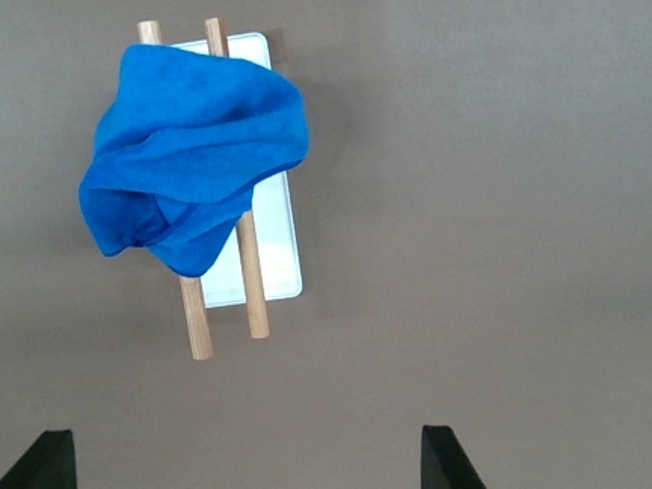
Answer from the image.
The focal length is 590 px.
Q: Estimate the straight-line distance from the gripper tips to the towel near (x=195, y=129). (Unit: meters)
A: The towel near (x=195, y=129) lies roughly 0.240 meters from the fingertips.
